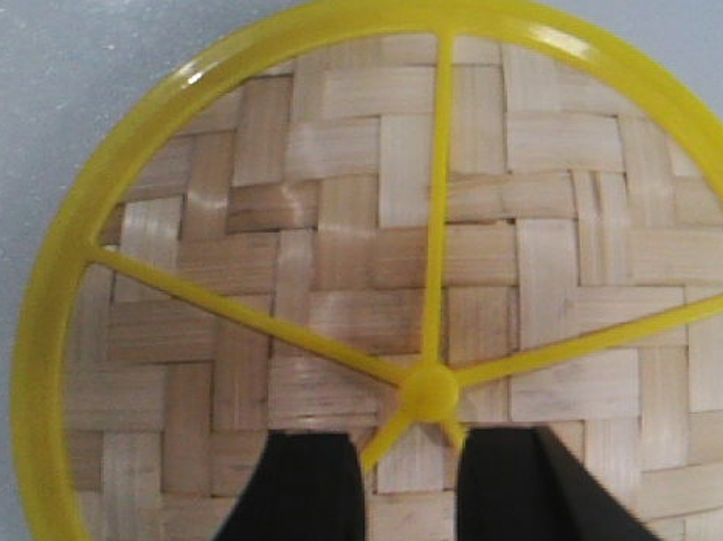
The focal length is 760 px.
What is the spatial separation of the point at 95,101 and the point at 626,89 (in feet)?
0.51

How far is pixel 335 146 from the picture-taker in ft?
0.67

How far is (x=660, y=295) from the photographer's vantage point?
0.650 feet

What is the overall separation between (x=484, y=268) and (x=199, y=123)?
8.7cm

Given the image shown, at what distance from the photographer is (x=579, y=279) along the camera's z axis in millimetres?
194

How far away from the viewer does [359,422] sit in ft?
0.62

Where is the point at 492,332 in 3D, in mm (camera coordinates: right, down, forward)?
(33, 15, 189)

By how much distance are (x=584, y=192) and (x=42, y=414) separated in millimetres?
154

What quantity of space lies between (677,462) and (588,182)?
0.08 m

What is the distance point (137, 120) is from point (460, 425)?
0.392ft

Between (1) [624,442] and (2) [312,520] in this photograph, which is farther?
(1) [624,442]

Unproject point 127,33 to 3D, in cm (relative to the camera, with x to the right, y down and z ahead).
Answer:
(-7.0, -7.1, 23.6)

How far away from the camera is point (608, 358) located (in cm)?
19.2

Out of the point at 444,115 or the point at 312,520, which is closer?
the point at 312,520

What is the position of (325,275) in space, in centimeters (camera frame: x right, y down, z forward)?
(-0.9, 0.1, 19.4)

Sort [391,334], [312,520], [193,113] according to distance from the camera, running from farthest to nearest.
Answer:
[193,113], [391,334], [312,520]

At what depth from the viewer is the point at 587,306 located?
19.3 cm

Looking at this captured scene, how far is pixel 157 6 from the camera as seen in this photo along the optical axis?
0.776 ft

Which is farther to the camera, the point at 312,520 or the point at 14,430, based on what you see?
the point at 14,430

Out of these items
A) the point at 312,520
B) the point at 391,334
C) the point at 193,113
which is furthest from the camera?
the point at 193,113

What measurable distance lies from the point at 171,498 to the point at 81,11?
14.6 centimetres

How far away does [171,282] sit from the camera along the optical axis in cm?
20.1

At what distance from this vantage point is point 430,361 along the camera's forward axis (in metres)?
0.18
